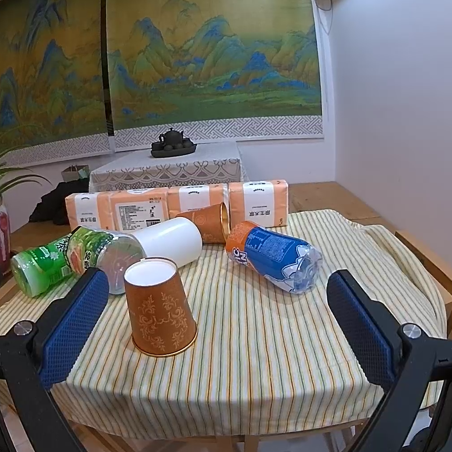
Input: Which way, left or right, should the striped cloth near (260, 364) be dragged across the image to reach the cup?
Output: left
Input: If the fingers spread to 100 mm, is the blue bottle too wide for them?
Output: no
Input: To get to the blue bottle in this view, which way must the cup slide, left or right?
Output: right
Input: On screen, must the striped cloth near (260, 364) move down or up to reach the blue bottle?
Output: up
